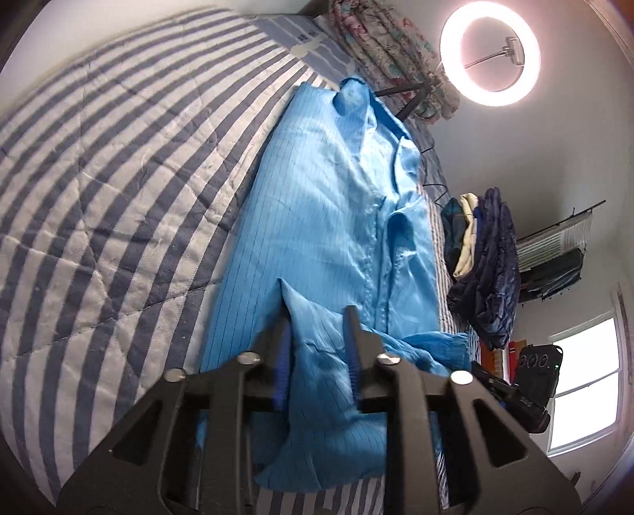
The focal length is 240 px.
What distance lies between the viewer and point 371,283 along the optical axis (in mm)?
236

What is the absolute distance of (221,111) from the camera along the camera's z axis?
0.605 ft

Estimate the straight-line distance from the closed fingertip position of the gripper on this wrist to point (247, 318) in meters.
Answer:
0.041

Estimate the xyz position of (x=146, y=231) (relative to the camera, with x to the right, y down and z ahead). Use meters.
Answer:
(-0.097, -0.012, 0.113)

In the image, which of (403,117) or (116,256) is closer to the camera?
(116,256)

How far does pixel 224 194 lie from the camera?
0.161m

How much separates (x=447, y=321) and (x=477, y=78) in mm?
525

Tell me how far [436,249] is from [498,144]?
61.02 inches

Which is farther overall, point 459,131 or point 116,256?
point 459,131

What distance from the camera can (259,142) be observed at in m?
0.206

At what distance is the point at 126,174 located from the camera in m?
0.110

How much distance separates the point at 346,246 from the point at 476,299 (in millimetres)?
348

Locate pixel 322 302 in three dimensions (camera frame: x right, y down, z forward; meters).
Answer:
(0.003, 0.039, 0.187)

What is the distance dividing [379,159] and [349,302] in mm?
270

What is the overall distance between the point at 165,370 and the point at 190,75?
0.253 metres

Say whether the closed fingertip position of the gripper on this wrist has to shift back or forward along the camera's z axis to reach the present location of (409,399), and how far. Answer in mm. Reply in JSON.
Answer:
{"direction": "back", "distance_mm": 74}

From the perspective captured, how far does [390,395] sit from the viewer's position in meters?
0.063

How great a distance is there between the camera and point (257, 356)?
3.06 inches

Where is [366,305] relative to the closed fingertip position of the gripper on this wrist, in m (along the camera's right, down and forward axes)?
(0.045, 0.015, 0.090)

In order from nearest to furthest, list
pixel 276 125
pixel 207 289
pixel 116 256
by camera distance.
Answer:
1. pixel 116 256
2. pixel 207 289
3. pixel 276 125

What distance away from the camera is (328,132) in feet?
0.840

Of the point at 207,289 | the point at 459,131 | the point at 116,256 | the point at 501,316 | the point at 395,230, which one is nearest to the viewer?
the point at 116,256

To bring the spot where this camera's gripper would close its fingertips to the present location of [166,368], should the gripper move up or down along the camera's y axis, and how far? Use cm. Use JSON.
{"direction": "down", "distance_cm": 2.7}

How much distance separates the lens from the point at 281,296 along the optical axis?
15.4 cm

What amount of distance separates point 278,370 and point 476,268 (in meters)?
0.494

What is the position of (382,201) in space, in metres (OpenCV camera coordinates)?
(0.075, -0.059, 0.273)

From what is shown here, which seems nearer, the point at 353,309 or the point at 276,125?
the point at 353,309
